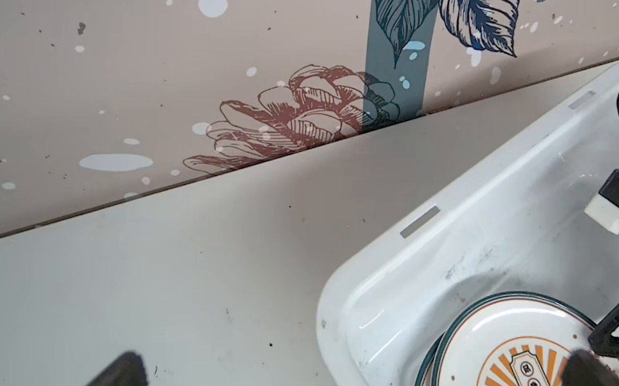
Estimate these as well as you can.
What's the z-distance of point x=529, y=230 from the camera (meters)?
About 0.467 m from the camera.
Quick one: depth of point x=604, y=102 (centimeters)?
It's 38.0 cm away.
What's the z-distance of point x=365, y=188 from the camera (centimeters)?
It's about 50.5 cm away.
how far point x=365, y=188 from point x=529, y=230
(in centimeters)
~18.7 cm
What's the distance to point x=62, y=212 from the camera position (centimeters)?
Roughly 50.2 cm from the viewpoint.
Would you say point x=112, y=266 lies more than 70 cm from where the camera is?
No.
